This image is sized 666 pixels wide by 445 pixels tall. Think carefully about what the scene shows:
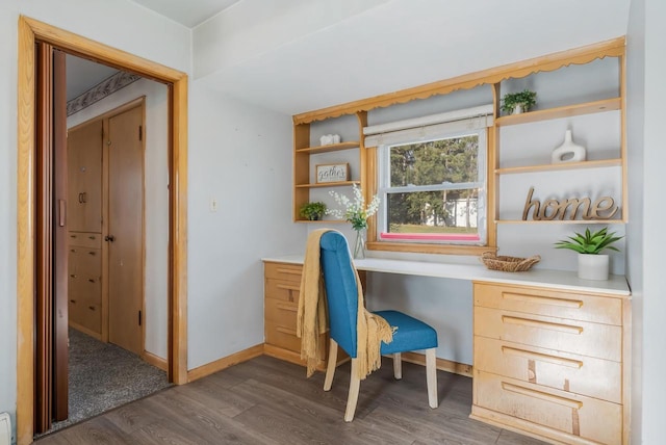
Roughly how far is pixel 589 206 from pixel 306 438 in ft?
6.55

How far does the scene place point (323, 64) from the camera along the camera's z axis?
2.25 meters

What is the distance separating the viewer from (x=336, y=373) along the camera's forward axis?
2.63m

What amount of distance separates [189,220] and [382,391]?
1700 mm

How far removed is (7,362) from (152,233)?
123 centimetres

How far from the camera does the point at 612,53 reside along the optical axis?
194 centimetres

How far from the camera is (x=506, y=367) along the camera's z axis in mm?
1936

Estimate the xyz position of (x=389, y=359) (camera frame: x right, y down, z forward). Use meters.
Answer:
(0.44, 1.07, 2.91)

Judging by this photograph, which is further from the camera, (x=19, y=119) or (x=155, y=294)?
(x=155, y=294)

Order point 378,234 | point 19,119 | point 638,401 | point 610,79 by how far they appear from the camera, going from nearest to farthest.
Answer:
point 638,401
point 19,119
point 610,79
point 378,234

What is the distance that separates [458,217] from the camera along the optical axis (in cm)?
271

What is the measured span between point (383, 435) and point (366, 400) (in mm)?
354

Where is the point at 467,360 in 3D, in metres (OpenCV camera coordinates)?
(0.94, 0.96, 2.59)

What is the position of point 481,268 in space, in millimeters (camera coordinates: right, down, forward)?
(929, 290, 2324)

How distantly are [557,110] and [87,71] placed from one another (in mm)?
3426

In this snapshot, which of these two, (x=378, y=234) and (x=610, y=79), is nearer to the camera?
(x=610, y=79)

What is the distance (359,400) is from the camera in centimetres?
224

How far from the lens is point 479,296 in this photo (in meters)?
2.02

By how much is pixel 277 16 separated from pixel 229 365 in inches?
93.5

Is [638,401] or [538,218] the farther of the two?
[538,218]

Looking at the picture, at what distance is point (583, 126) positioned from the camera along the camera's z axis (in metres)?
2.19

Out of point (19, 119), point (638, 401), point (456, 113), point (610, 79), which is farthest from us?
point (456, 113)

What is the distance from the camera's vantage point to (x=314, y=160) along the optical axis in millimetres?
3486
